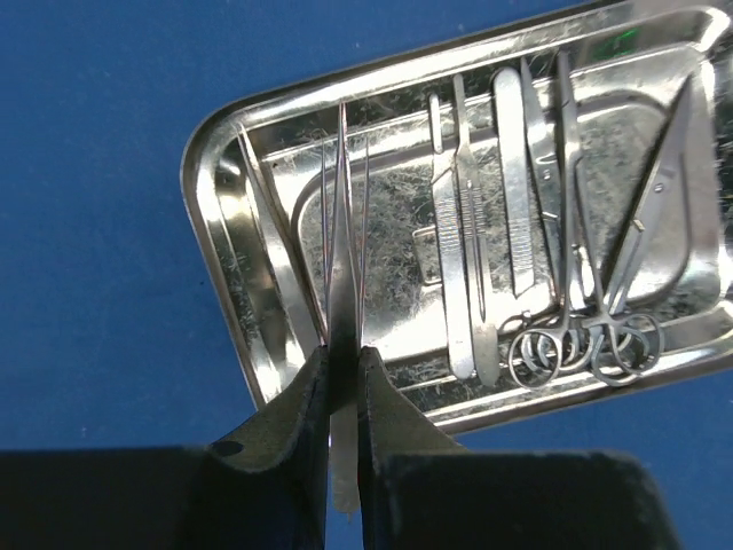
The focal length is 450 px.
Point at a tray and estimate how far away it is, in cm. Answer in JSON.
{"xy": [632, 50], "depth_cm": 18.1}
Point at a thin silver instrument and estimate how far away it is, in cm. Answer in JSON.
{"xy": [443, 188], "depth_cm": 19.2}
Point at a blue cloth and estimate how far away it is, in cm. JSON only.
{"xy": [118, 358], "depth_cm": 20.6}
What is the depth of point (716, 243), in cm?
19.7
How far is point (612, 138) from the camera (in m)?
0.188
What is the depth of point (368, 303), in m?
0.202
